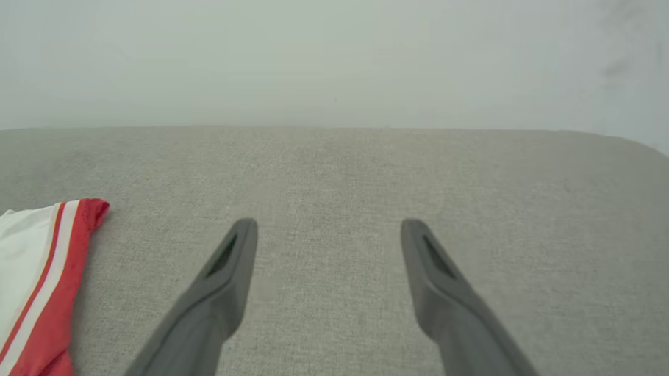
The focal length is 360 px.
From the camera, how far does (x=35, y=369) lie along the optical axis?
192mm

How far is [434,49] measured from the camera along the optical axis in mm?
581

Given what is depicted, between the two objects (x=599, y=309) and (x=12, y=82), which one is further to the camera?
(x=12, y=82)

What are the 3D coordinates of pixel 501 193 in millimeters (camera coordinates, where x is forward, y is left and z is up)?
(343, -157, -5)

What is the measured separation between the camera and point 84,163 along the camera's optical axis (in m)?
0.413

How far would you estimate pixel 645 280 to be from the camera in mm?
262

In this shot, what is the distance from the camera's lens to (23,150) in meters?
0.467

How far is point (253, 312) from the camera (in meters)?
0.242

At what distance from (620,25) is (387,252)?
21.29 inches

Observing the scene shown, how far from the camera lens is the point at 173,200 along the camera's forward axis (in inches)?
13.58

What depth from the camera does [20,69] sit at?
663 millimetres

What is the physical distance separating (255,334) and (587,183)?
0.346 metres

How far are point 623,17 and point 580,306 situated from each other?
1.649ft

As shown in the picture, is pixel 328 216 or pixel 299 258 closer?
pixel 299 258

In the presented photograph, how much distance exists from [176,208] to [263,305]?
0.149 metres

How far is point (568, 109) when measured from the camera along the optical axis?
2.014ft

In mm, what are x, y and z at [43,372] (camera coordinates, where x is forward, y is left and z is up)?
(198, 176, -111)

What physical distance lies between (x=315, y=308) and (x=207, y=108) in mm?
540

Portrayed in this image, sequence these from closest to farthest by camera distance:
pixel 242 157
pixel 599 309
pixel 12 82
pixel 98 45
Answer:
pixel 599 309, pixel 242 157, pixel 98 45, pixel 12 82

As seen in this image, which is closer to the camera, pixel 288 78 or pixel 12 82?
pixel 288 78

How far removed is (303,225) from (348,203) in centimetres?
5.0

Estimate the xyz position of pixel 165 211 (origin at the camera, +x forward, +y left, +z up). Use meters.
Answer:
(0.330, 0.159, -0.022)

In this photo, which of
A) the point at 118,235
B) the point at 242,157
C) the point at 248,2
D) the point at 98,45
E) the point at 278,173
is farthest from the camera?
the point at 98,45
